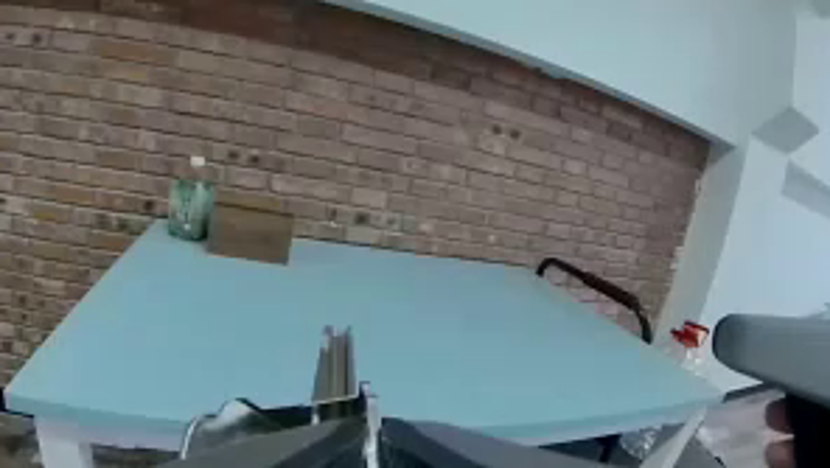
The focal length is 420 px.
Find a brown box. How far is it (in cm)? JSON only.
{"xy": [248, 225], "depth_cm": 91.7}
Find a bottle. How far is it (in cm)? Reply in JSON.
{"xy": [192, 194], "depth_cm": 93.4}
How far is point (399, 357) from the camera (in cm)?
65.5
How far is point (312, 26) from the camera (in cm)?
109.3
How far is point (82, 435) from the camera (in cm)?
38.8
